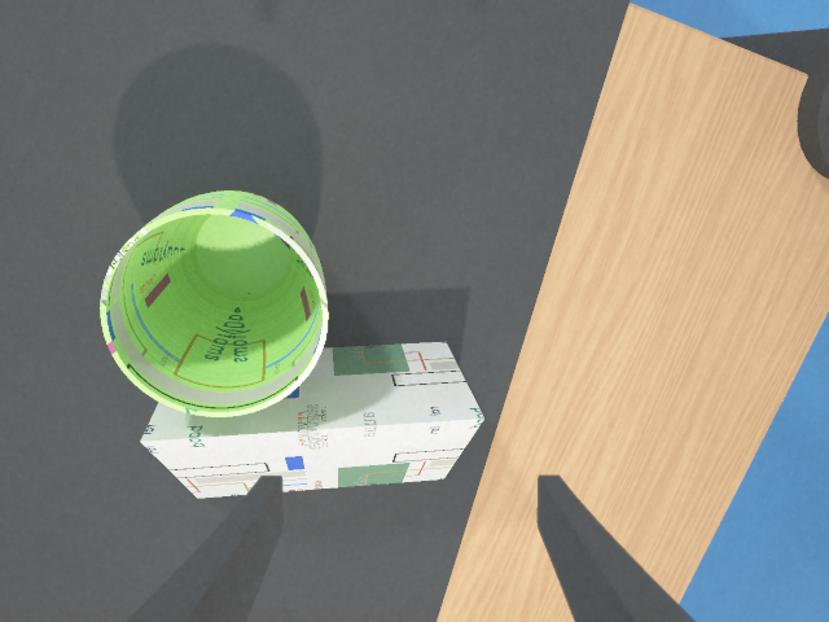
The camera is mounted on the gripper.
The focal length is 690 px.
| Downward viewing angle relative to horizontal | 70 degrees |
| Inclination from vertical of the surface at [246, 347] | 8 degrees |
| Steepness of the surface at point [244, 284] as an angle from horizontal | 0 degrees |
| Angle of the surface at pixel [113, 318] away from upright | 1 degree |
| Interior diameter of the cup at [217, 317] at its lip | 8 cm |
